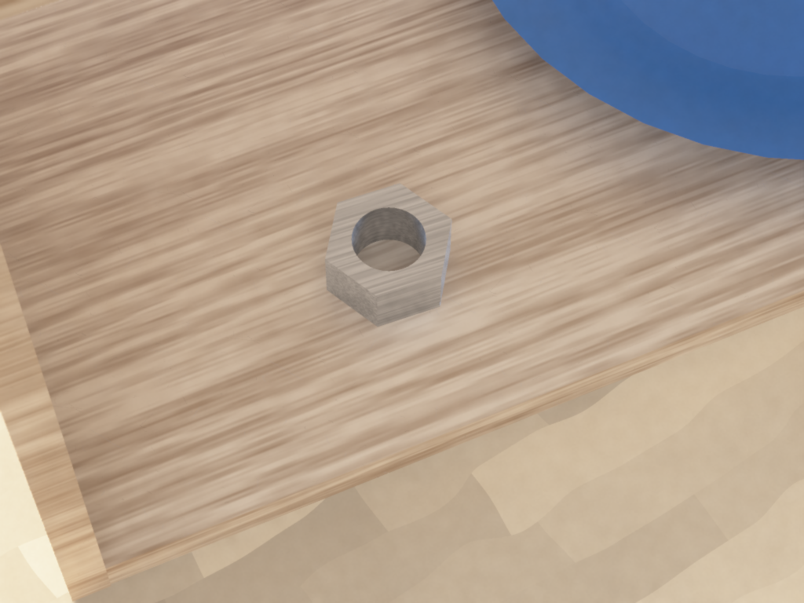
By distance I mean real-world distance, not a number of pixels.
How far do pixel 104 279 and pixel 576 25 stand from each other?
157mm

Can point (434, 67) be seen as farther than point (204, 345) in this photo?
Yes

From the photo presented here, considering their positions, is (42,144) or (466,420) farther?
(42,144)

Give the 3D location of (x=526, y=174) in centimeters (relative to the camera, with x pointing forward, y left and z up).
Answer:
(57.3, -3.6, 3.7)

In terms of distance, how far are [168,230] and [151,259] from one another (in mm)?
11

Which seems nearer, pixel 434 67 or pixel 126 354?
pixel 126 354

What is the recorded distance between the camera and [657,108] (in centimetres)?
55.9

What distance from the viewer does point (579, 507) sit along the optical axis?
53.3 cm

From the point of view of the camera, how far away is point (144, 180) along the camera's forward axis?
57.1 centimetres

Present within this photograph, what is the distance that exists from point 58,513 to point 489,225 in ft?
0.518

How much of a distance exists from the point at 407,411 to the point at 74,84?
146 millimetres

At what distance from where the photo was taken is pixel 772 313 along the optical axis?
55.9 cm

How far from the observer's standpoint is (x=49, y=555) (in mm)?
525

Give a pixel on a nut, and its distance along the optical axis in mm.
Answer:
(385, 223), 554 mm

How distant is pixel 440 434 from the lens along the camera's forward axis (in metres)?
0.532

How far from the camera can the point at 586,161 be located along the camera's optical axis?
576mm

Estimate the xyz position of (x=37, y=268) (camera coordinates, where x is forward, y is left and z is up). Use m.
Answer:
(0.556, 0.102, 0.009)

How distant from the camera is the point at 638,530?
53.0 cm
